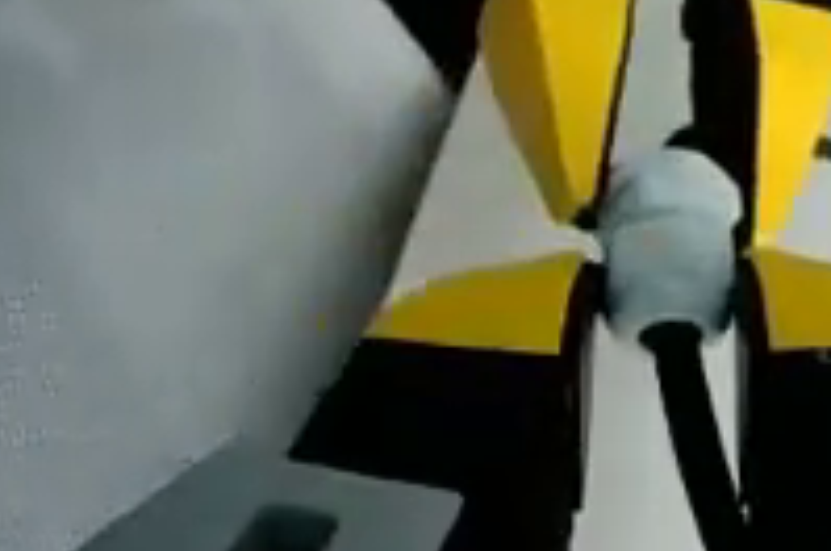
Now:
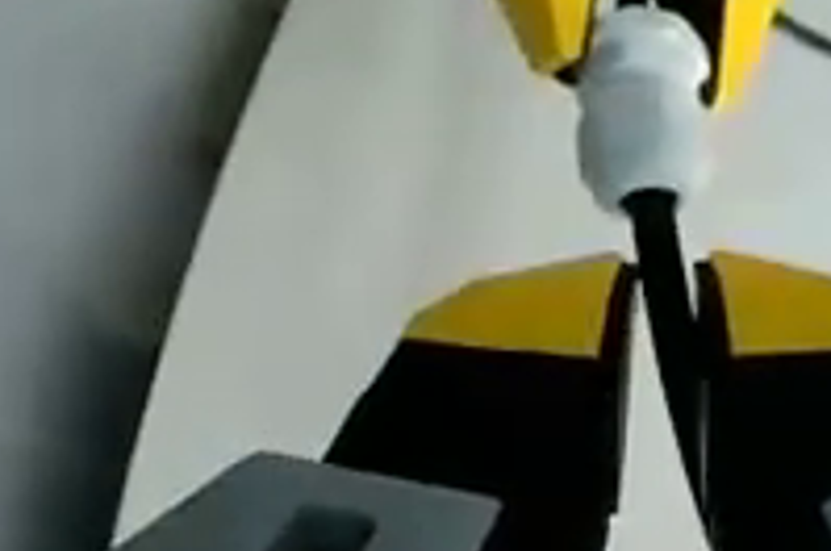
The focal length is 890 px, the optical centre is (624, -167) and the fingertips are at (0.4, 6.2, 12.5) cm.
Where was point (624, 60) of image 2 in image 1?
[641, 199]
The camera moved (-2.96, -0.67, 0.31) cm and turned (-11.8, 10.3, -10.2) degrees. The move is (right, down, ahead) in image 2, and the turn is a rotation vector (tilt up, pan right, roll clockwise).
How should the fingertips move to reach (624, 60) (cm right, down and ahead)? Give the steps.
Same point in image 1: (641, 199)
Lens distortion: large, but it has little effect on this depth
With the camera's turn undone = (641, 199) rotated by (11.8, -10.3, 10.2) degrees = (437, -13)
Shift in x = 437 - 624 = -187 px
Pixels from centre = 437 - 624 = -187 px
Depth = (focal length × move right - pixels from centre × move ahead) / shift = (890 × (-2.96) - (-187) × 0.31) / (-187) = (-2634.4 - (-57.97)) / (-187) = -2576.43 / (-187) = 13.8 cm
Right of the camera = (x - centre x) × depth / focal length = (624 - 624) × 13.8 / 890 = 0.0 cm
Down from the camera = (y - centre y) × depth / focal length = (60 - (-167)) × 13.8 / 890 = 3.5 cm
Offset = (right, down, depth) - fingertips = (0.0, 3.5, 13.8) - (0.4, 6.2, 12.5) = (-0.4, -2.7, 1.3) cm
Would closing now pinch that exact spot? no
